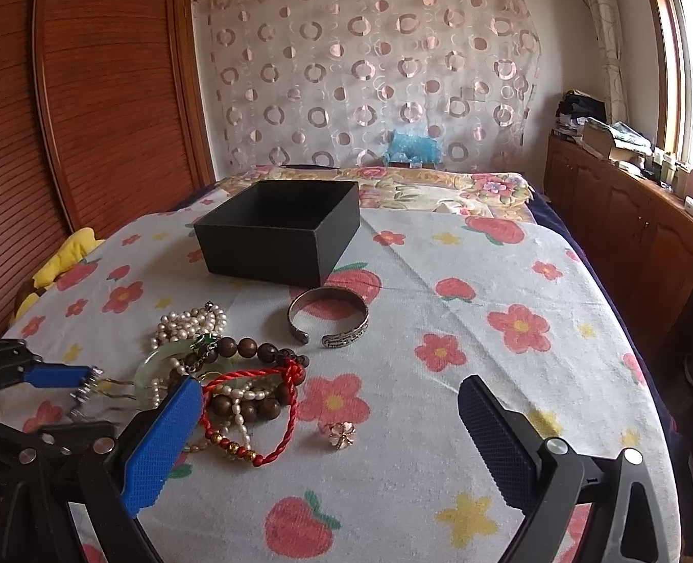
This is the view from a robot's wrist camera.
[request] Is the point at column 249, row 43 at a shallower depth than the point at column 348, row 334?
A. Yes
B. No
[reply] B.
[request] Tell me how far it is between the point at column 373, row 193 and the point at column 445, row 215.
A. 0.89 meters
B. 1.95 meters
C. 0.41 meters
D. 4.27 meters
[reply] A.
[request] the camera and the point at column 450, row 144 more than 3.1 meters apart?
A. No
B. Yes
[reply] A.
